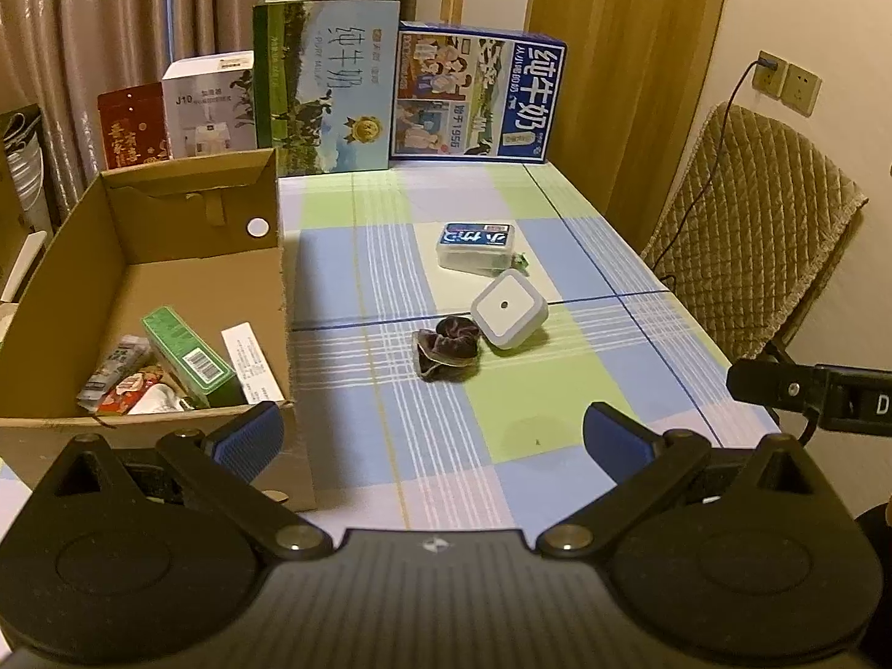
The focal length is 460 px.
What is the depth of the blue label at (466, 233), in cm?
53.7
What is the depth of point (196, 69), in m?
0.53
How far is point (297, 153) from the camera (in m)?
0.65
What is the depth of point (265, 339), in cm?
41.6
